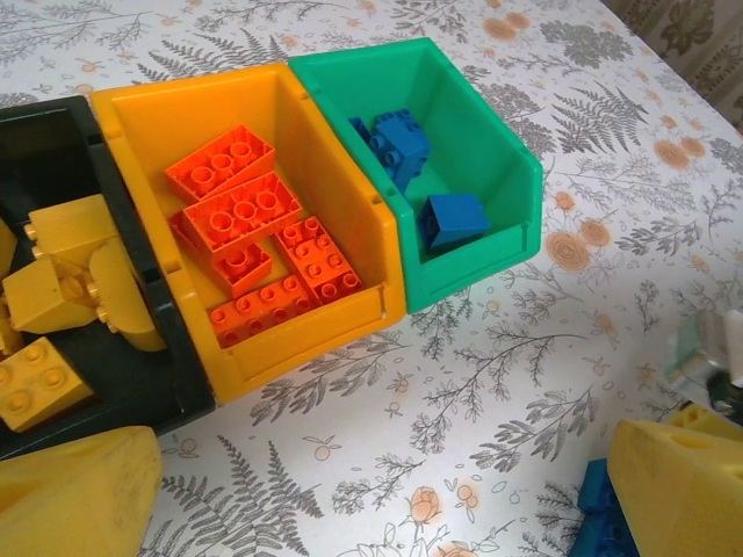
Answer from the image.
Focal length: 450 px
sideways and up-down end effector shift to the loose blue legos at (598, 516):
right by 129 millimetres and down by 169 millimetres
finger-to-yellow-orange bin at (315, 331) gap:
162 millimetres
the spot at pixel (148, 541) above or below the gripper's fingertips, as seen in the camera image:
below
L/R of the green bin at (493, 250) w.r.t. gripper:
right
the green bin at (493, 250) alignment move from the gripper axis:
right by 78 millimetres and down by 45 millimetres
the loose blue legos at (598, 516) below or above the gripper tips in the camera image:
below
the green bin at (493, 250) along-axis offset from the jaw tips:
218 millimetres
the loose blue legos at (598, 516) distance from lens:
263 millimetres
